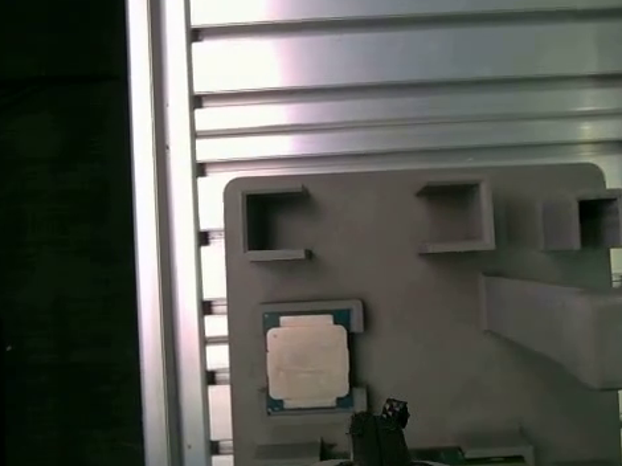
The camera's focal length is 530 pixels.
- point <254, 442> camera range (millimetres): 293
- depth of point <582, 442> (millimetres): 286
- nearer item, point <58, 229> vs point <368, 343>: point <368, 343>
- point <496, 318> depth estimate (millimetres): 266
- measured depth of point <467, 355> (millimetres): 290
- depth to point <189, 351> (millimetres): 305
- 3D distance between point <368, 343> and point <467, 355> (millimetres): 56
